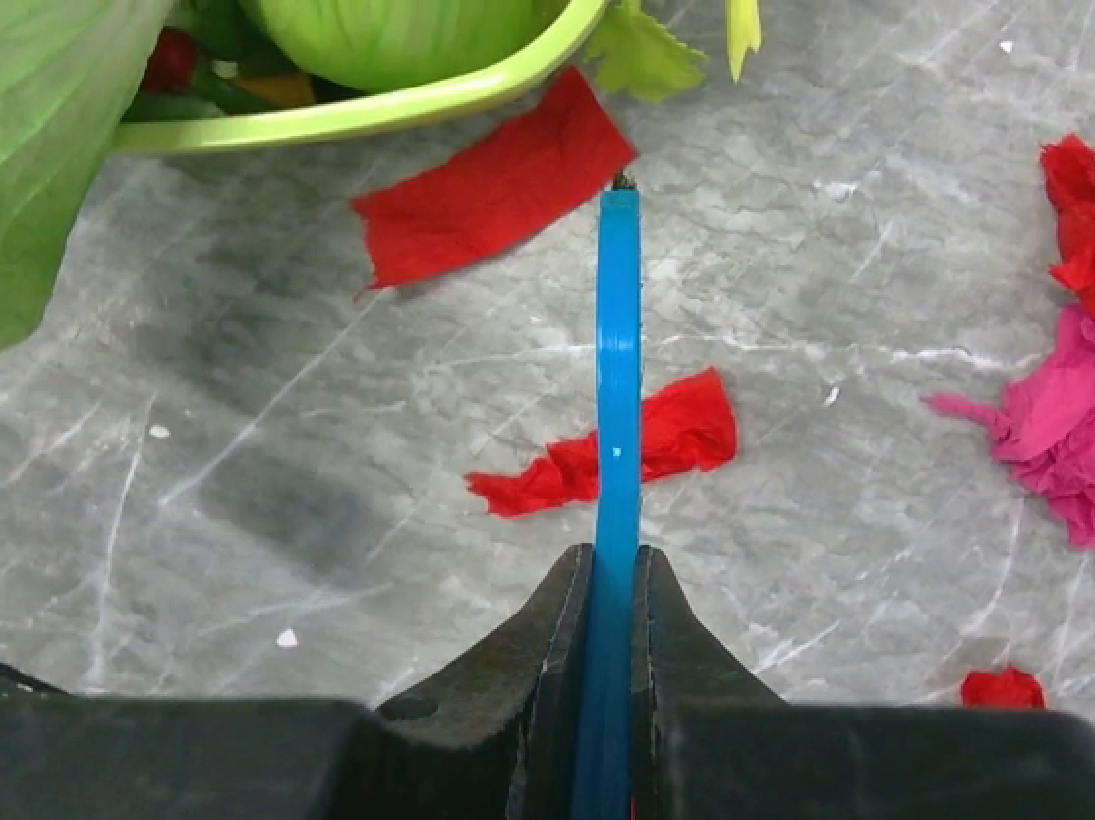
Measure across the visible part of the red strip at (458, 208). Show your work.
True span ≈ 11.1 cm
Edge pixels: (373, 261), (607, 116)
Span in the image = √((607 - 373)² + (261 - 116)²) = 275 px
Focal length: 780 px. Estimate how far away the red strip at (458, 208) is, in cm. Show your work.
Distance from the camera = focal length · true span / span in the image = 780 · 11.1 / 275 = 31.5 cm
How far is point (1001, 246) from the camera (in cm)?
31.6
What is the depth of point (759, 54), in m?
0.307
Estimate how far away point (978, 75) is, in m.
0.307
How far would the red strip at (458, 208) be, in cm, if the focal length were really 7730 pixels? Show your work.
Distance from the camera = focal length · true span / span in the image = 7730 · 11.1 / 275 = 312.0 cm
